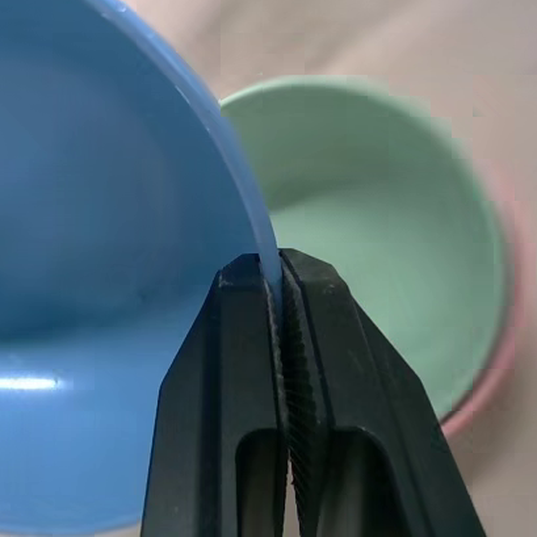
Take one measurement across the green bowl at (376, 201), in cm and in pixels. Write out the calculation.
True span ≈ 12.1 cm
Edges: (266, 82), (500, 335)
Span in pixels = sqrt((500 - 266)^2 + (335 - 82)^2) = 345 px
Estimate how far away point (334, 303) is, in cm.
7.3
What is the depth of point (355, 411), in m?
0.061
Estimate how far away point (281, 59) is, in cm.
28.9
